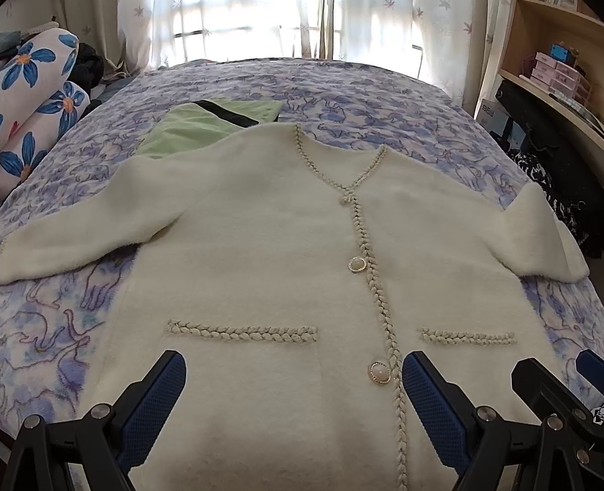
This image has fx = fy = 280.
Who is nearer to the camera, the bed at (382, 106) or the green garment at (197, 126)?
the green garment

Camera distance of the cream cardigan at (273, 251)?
approx. 13 inches

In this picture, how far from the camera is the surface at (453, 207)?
approx. 17 inches

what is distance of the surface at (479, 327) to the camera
approx. 11 inches

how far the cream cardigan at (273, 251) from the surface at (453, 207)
approx. 13 inches

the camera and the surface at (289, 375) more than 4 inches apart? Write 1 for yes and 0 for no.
1

